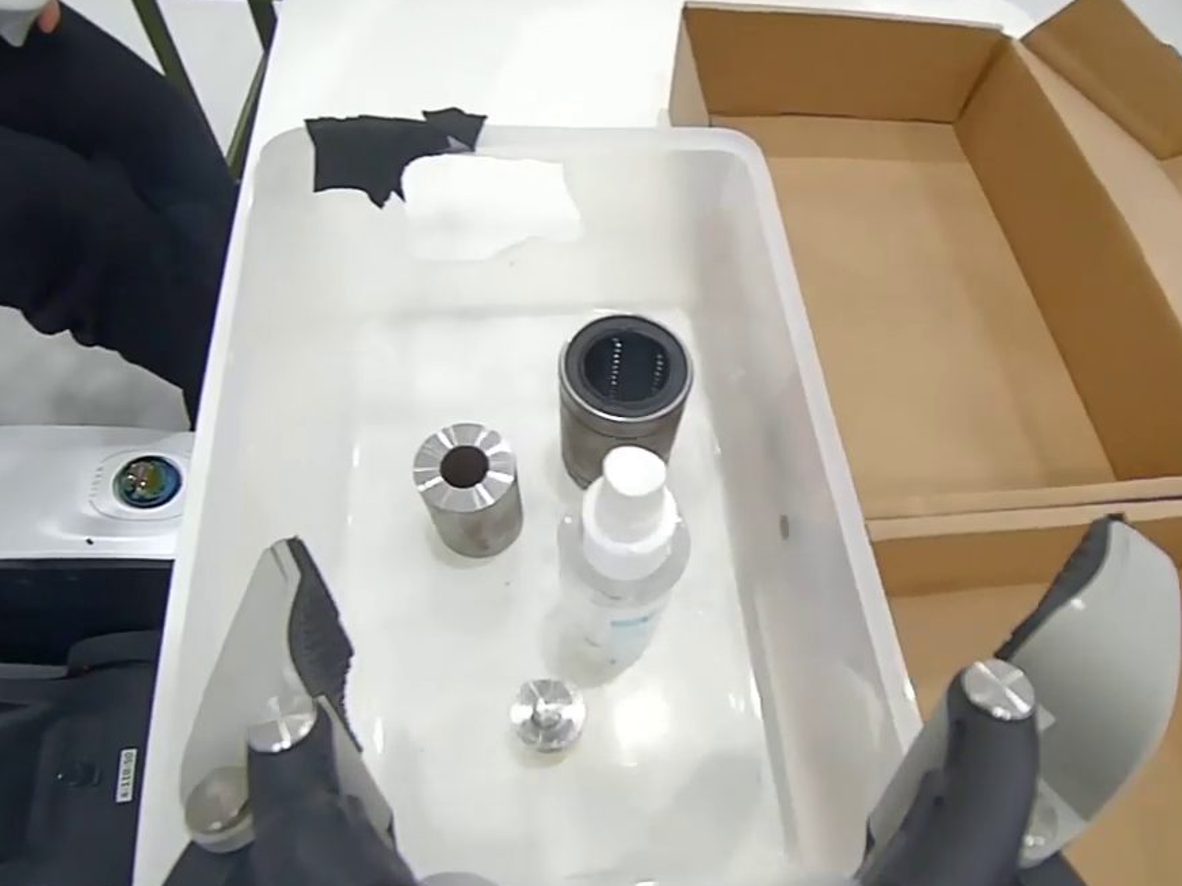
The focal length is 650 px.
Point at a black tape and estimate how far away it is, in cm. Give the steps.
Position in the image: (372, 156)
Opposite edges: (394, 118), (398, 198)
Size in the image = sqrt((398 - 394)^2 + (198 - 118)^2) = 80 px
Real size: about 3.0 cm
Depth = focal length * real size / size in the image = 650 * 3.0 / 80 = 24.4 cm
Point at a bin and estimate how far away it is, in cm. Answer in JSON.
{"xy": [236, 380], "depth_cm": 20.4}
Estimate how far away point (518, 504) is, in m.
0.27
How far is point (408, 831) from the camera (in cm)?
23.3
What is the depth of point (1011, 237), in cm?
39.8
